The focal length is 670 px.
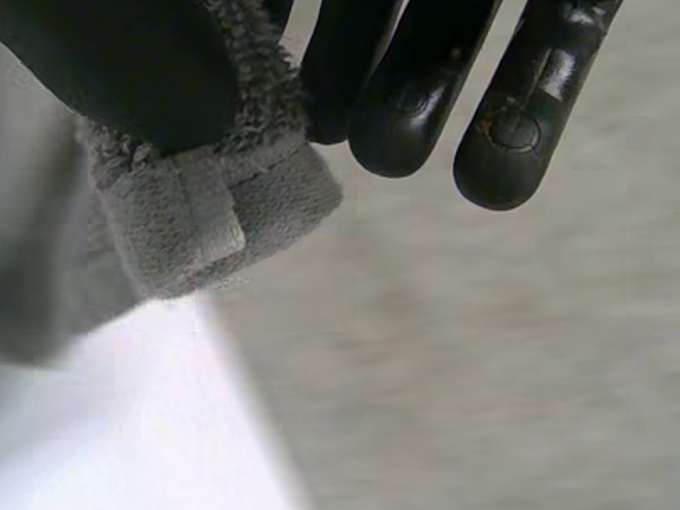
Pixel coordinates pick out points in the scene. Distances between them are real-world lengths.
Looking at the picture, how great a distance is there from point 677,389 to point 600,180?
6.82 inches

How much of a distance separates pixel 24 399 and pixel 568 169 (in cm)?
42.3

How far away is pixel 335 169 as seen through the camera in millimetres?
576

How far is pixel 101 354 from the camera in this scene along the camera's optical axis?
438 millimetres

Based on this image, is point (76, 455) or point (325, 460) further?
point (325, 460)

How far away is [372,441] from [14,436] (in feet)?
1.091

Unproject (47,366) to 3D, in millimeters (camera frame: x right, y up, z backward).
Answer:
(-172, -65, -387)

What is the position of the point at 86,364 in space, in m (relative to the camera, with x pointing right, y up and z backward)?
(-0.161, -0.069, -0.420)

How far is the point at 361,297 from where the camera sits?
0.589m

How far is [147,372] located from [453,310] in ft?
0.836

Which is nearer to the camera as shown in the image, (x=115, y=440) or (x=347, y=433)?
(x=115, y=440)

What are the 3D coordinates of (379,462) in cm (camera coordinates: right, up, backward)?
(3.4, -18.1, -60.5)

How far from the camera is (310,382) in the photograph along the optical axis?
0.609 metres

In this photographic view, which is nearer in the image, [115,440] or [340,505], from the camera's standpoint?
[115,440]

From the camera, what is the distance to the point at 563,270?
55.0 cm

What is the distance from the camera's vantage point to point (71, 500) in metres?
0.371

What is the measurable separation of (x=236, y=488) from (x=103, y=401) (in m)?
0.156

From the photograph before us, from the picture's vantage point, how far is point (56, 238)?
0.436m

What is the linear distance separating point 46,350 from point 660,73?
48.0cm

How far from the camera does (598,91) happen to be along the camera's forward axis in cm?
52.3

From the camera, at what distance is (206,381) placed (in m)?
0.551
